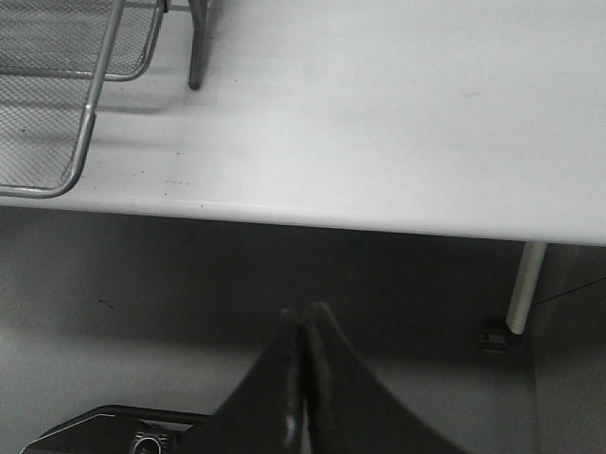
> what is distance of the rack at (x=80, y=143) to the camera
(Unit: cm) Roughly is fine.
Close to 28 cm.
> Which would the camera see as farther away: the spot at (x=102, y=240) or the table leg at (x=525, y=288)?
It would be the spot at (x=102, y=240).
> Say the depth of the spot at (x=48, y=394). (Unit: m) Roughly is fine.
Roughly 1.05 m.
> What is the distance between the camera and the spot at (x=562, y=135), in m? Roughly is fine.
The camera is 0.39 m from the spot at (x=562, y=135).
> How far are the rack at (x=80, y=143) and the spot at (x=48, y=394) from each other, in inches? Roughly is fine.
It comes to 39 in.
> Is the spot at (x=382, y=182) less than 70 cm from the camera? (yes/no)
Yes
